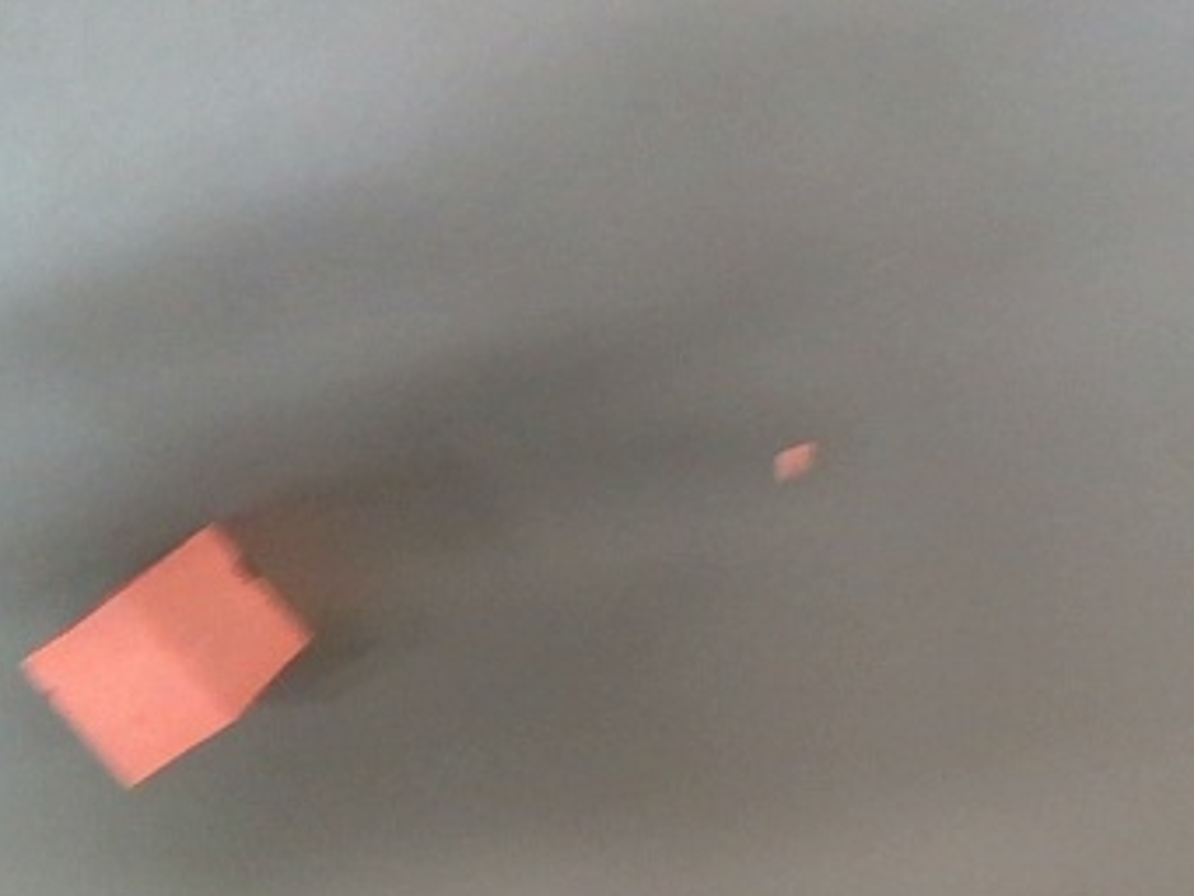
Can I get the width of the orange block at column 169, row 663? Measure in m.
0.059 meters

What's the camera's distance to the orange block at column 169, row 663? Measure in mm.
473 millimeters

